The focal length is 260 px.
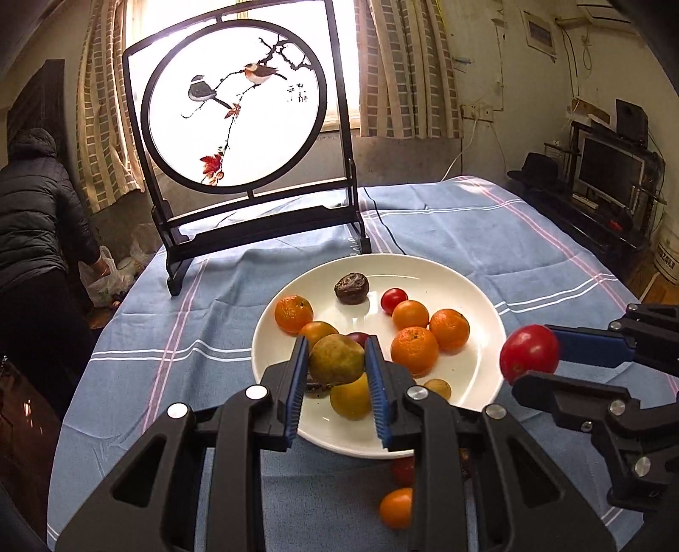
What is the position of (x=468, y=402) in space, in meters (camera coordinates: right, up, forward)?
(0.115, -0.107, 0.186)

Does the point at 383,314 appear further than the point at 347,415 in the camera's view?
Yes

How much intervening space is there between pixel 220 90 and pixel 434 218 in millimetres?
459

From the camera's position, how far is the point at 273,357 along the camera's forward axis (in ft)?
0.811

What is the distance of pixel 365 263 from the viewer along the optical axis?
13.57 inches

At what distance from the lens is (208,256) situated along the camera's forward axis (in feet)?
1.528

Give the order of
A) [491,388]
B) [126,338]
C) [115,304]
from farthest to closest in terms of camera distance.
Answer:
[115,304] > [126,338] > [491,388]

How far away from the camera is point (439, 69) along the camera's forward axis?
697 millimetres

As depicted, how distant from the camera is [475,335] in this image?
0.247 m

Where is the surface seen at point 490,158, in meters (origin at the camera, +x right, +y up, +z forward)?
(0.773, 0.604, 1.033)

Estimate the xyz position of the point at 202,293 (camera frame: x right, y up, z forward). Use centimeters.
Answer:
(-21.2, -2.2, 37.5)

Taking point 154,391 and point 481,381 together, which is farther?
point 154,391

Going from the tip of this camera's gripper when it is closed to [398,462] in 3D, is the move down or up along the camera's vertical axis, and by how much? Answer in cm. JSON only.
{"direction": "down", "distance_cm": 9.8}

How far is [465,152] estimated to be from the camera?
1.015 m

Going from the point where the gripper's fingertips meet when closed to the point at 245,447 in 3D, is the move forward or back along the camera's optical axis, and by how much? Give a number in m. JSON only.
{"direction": "back", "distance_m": 0.077}

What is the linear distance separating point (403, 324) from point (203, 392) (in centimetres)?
22.0

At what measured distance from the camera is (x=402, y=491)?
0.131 meters

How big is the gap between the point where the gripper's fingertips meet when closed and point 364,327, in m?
0.161

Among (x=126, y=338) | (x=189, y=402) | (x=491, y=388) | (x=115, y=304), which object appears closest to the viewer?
(x=491, y=388)

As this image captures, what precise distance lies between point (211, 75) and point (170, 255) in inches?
12.35

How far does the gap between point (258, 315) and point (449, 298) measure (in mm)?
244

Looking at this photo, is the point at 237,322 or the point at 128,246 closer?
the point at 237,322

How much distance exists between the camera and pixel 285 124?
0.352 m

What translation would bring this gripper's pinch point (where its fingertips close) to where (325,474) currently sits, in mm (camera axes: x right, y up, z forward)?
(-8, -121, 35)

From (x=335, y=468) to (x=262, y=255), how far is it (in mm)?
357

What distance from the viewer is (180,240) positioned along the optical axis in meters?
0.440

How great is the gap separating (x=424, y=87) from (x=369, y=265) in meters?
0.850
